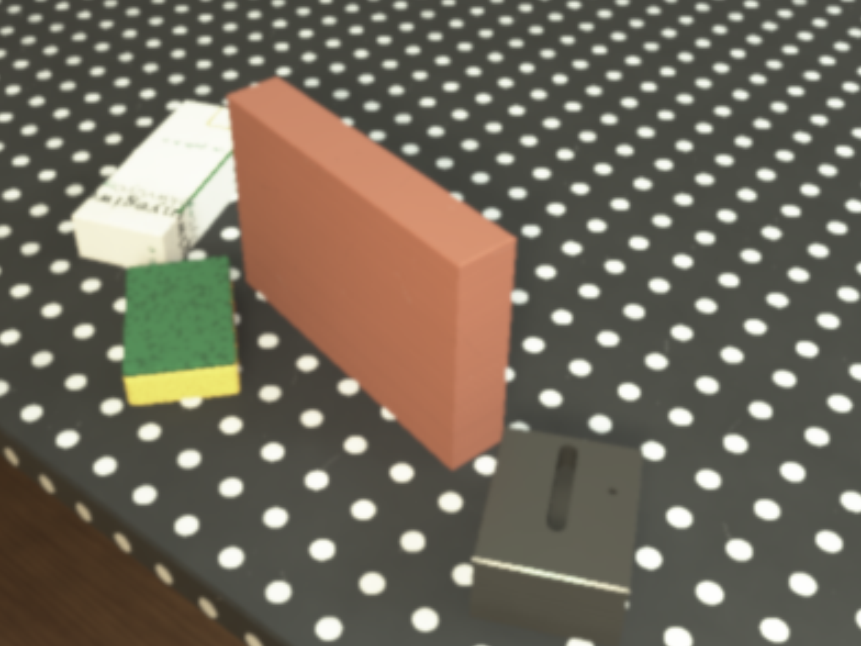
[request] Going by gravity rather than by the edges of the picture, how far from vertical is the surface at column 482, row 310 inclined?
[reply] 0 deg
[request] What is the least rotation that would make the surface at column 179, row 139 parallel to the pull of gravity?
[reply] 90 deg
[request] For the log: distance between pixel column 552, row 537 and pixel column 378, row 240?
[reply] 17.0 cm
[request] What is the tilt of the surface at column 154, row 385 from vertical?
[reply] 1 deg
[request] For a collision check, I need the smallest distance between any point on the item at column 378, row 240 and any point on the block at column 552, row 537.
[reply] 2.1 cm
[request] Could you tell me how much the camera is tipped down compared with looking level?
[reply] 41 deg
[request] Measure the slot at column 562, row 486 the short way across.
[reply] 0.9 cm
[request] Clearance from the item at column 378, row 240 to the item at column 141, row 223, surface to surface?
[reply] 5.2 cm
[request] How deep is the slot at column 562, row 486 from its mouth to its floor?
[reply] 1.6 cm
